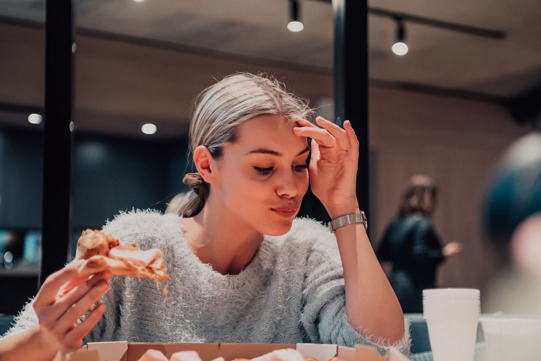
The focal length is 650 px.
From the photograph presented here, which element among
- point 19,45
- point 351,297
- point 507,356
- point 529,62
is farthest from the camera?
point 529,62

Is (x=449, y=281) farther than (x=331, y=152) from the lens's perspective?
Yes

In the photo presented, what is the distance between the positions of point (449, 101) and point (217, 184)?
617cm

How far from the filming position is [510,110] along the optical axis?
7450 mm

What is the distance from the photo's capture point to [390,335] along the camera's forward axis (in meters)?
1.23

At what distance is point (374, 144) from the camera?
664 cm

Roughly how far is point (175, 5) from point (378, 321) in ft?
13.5

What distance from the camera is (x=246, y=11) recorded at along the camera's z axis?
5.01 meters

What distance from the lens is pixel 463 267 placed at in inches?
278

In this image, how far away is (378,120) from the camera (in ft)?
22.0

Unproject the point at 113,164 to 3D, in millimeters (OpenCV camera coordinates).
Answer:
(-1439, -143, 5956)

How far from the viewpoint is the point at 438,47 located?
19.4ft

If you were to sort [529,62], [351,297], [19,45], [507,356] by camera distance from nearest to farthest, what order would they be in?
[507,356], [351,297], [19,45], [529,62]

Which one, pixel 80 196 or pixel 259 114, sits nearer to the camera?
pixel 259 114

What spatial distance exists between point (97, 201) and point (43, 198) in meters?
4.09

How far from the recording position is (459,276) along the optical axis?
698cm

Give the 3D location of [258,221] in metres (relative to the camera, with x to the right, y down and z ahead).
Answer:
(-0.02, 0.08, 1.33)

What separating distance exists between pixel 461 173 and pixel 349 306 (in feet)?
20.7

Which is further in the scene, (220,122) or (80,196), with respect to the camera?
(80,196)

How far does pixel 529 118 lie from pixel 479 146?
635 mm

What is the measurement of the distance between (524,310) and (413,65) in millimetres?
2516

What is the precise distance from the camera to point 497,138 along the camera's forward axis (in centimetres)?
745

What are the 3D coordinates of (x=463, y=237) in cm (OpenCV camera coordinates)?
(211, 62, 714)
